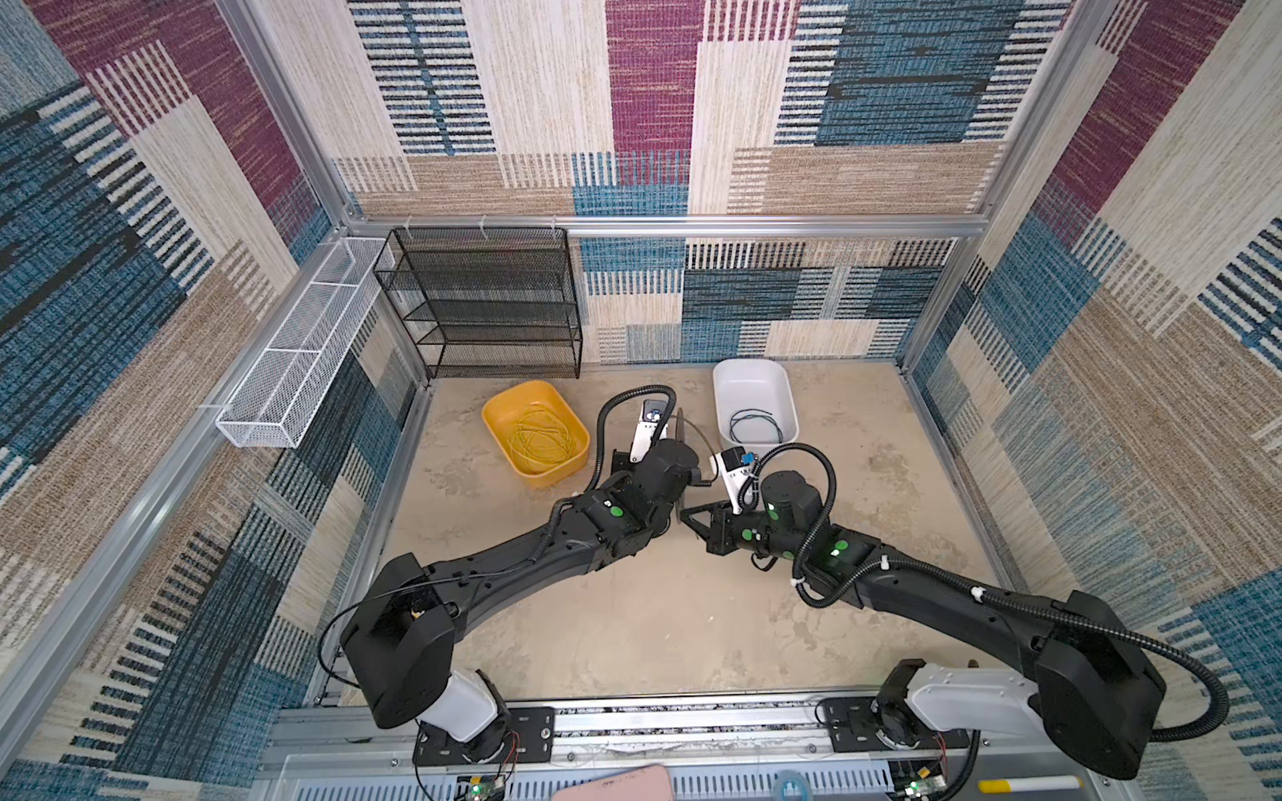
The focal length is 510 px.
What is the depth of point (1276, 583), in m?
0.540
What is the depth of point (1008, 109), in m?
0.853
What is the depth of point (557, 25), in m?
0.734
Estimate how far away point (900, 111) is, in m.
0.847
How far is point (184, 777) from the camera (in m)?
0.604
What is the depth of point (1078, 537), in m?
0.793
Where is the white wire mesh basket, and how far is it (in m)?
(279, 400), 0.717 m
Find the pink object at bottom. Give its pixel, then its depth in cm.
(647, 782), 68.8 cm
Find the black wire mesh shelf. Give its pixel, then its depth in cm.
(476, 302), 112.6 cm
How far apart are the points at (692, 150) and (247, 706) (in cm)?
109.3
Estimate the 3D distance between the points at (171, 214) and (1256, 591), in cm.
132.2
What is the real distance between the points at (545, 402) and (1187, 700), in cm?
110.3
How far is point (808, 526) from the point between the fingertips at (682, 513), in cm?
22.6
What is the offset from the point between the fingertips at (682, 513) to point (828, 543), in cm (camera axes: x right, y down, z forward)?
17.1, 0.7, -15.7
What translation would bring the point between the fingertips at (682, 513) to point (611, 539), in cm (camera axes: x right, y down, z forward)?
-9.4, -1.7, -23.2
